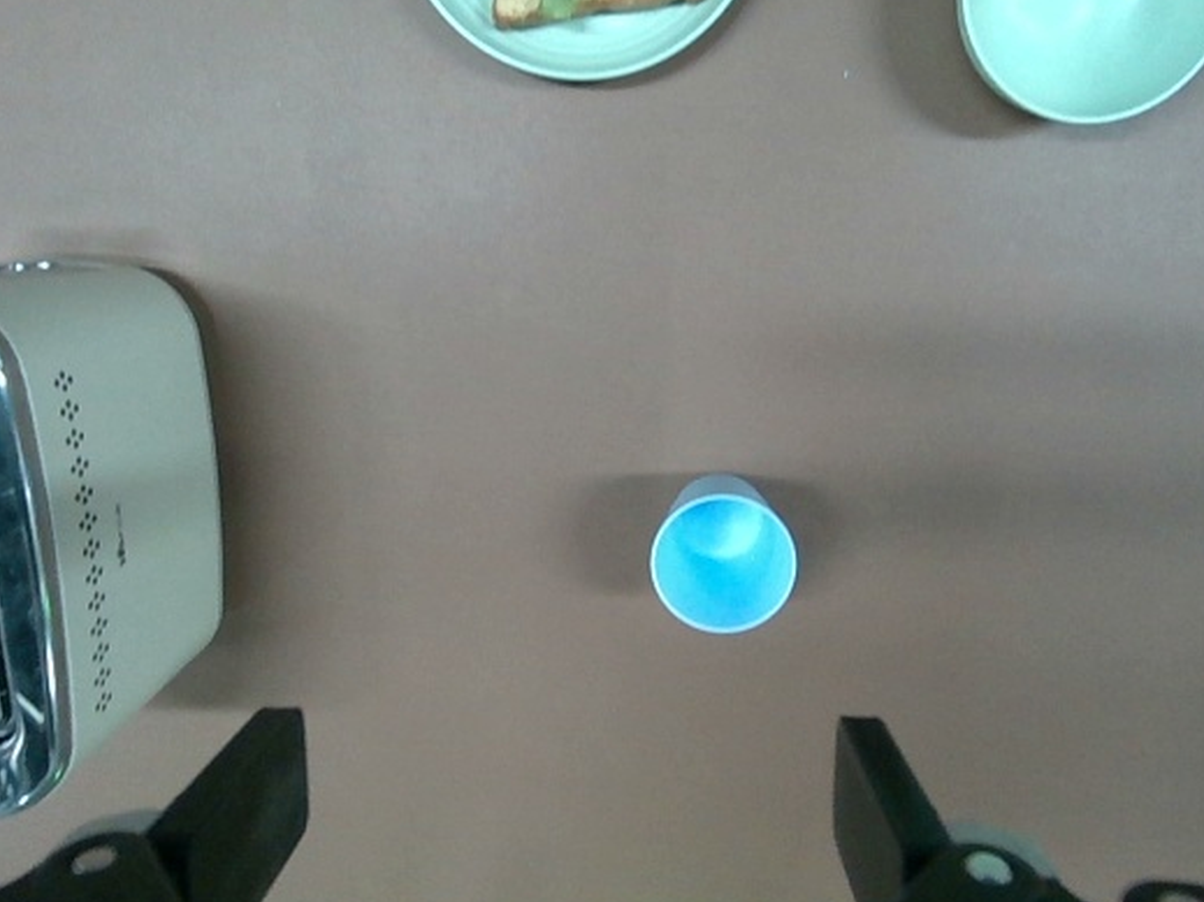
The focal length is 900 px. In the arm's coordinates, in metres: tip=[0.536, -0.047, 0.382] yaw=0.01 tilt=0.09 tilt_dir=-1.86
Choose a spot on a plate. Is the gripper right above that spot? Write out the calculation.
Plate: pixel (659, 31)
Spot straight below the gripper: (629, 416)
Error right in the picture ≈ 0.021 m
Error up in the picture ≈ 0.216 m
Picture right, in the arm's axes = (cos(yaw), sin(yaw)) = (cos(0.01), sin(0.01)) = (1.000, 0.010)
Picture up, in the arm's axes = (-sin(yaw), cos(yaw)) = (-0.010, 1.000)
Move = error right * picture right + error up * picture up = 0.021 * (1.000, 0.010) + 0.216 * (-0.010, 1.000) = (0.019, 0.216) m
Target = tip + move = (0.536, -0.047) + (0.019, 0.216) = (0.555, 0.169) m
Distance to move = sqrt(0.019^2 + 0.216^2) = 0.217 m
Lined up (within 0.02 m)? 0.217 >= 0.02, so no
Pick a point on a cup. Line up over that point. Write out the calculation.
Cup: pixel (722, 548)
Spot straight below the gripper: (629, 416)
Error right in the picture ≈ 0.056 m
Error up in the picture ≈ -0.086 m
Picture right, in the arm's axes = (cos(yaw), sin(yaw)) = (cos(0.01), sin(0.01)) = (1.000, 0.010)
Picture up, in the arm's axes = (-sin(yaw), cos(yaw)) = (-0.010, 1.000)
Move = error right * picture right + error up * picture up = 0.056 * (1.000, 0.010) + (-0.086) * (-0.010, 1.000) = (0.057, -0.085) m
Target = tip + move = (0.536, -0.047) + (0.057, -0.085) = (0.593, -0.132) m
Distance to move = sqrt(0.057^2 + (-0.085)^2) = 0.102 m
Lined up before the move (within 0.02 m)? 0.102 >= 0.02, so no
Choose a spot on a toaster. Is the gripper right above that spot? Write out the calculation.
Toaster: pixel (52, 583)
Spot straight below the gripper: (629, 416)
Error right in the picture ≈ -0.252 m
Error up in the picture ≈ -0.043 m
Picture right, in the arm's axes = (cos(yaw), sin(yaw)) = (cos(0.01), sin(0.01)) = (1.000, 0.010)
Picture up, in the arm's axes = (-sin(yaw), cos(yaw)) = (-0.010, 1.000)
Move = error right * picture right + error up * picture up = -0.252 * (1.000, 0.010) + (-0.043) * (-0.010, 1.000) = (-0.252, -0.046) m
Target = tip + move = (0.536, -0.047) + (-0.252, -0.046) = (0.284, -0.093) m
Distance to move = sqrt((-0.252)^2 + (-0.046)^2) = 0.256 m
Lined up (within 0.02 m)? 0.256 >= 0.02, so no
